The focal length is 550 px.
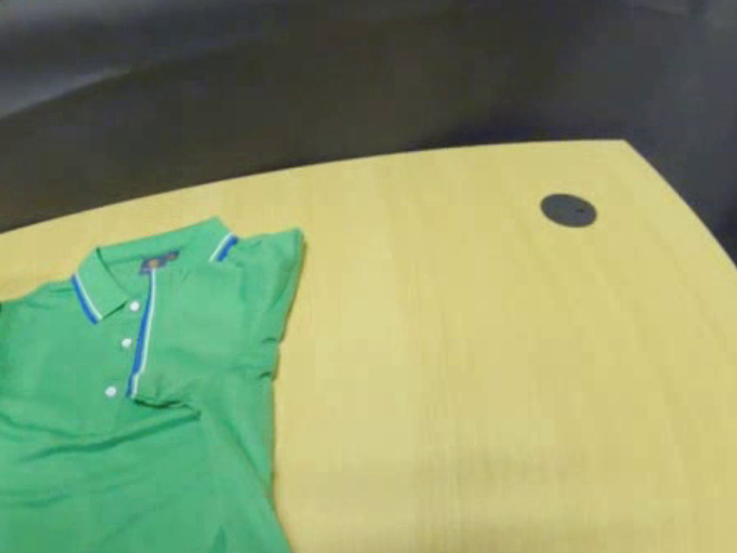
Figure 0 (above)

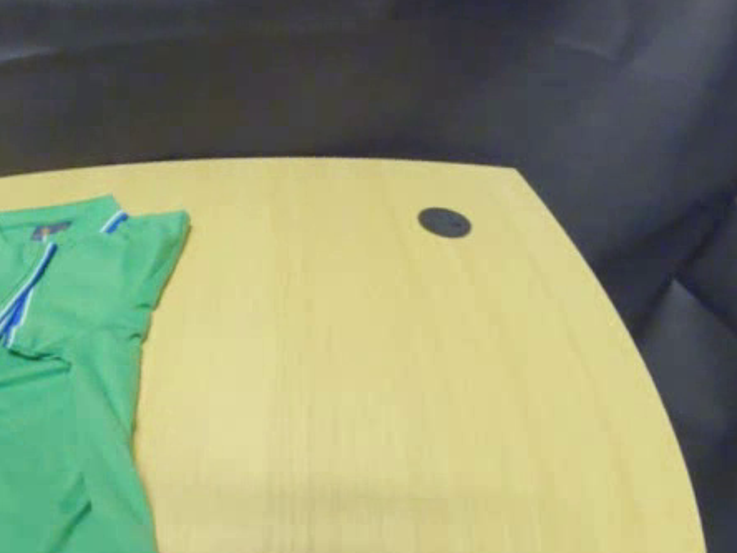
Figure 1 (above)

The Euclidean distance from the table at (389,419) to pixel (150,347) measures 18.0 cm.
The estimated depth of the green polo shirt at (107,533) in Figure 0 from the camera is 26.0 cm.
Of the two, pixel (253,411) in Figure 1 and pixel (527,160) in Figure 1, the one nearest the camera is pixel (253,411) in Figure 1.
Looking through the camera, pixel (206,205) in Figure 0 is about 57.9 cm away.
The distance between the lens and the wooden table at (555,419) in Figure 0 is 31.8 cm.
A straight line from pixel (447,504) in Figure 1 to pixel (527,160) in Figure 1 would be 53.2 cm long.
